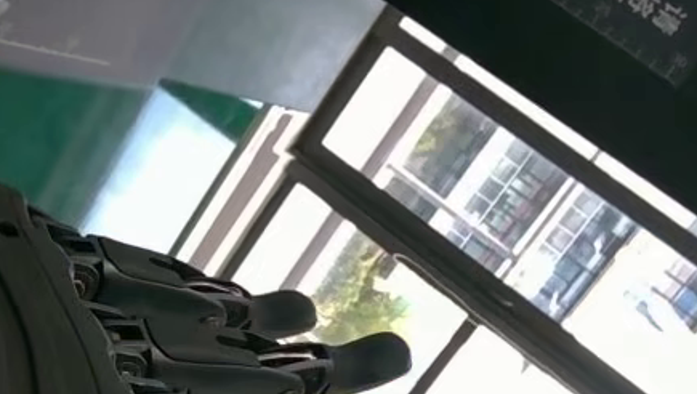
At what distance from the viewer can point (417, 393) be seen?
2.310 m

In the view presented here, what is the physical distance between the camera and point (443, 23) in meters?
0.397

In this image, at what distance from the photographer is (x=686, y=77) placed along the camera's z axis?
35.5cm

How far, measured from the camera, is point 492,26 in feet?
1.273

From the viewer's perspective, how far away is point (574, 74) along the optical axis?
374 mm
